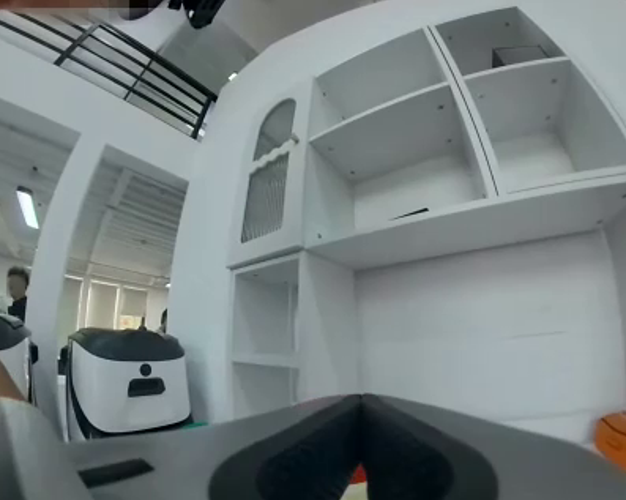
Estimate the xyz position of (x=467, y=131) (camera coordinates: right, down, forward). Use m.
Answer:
(0.275, -0.231, 0.364)

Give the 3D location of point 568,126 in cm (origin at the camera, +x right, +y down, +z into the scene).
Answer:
(58.1, -32.2, 33.6)

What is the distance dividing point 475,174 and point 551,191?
193 millimetres

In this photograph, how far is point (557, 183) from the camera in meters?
0.237

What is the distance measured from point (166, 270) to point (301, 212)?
16.343 ft

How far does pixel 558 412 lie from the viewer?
0.862ft

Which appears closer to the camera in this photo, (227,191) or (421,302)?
(421,302)

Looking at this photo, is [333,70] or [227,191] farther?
[227,191]

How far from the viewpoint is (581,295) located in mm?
305

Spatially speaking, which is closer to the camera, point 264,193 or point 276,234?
point 276,234

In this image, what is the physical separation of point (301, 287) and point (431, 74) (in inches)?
30.99

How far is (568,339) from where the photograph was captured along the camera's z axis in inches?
11.81

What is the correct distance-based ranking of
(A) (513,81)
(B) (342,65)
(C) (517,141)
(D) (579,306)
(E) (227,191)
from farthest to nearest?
(E) (227,191)
(B) (342,65)
(C) (517,141)
(A) (513,81)
(D) (579,306)

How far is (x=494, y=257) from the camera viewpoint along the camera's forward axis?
46.0cm

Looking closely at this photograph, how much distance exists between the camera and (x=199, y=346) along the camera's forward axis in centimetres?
121.6

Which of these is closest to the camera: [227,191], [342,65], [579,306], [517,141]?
[579,306]

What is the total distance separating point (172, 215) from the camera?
270.6cm

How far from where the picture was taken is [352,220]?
735mm

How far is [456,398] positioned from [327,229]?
53.1 centimetres

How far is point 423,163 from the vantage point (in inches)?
25.53

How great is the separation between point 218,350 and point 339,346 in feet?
2.557

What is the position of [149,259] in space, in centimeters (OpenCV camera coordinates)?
(-293.7, 11.9, 403.1)

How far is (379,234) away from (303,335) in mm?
255
